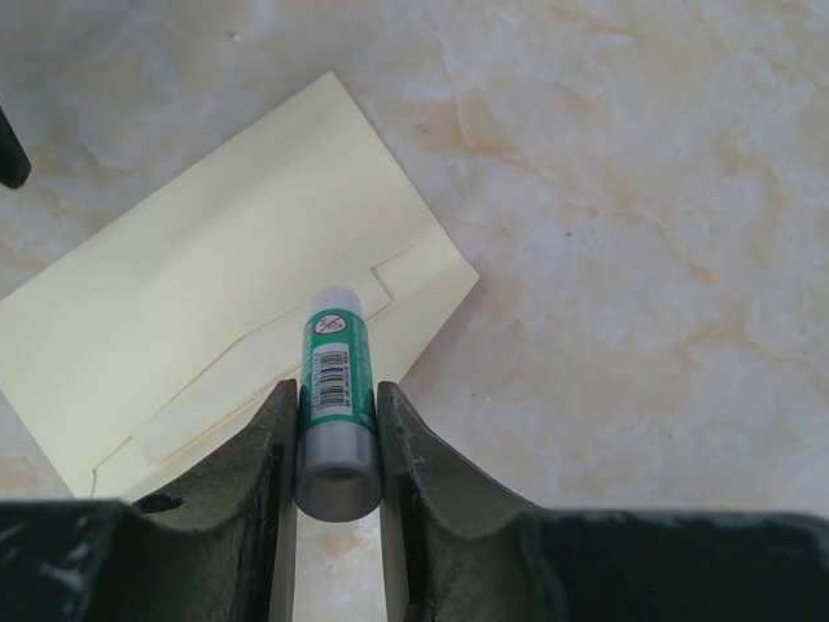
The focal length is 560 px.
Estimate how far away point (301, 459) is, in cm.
11.8
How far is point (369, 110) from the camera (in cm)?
27.3
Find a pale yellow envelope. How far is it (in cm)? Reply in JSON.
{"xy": [137, 349], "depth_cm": 27.1}
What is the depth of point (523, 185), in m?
0.273
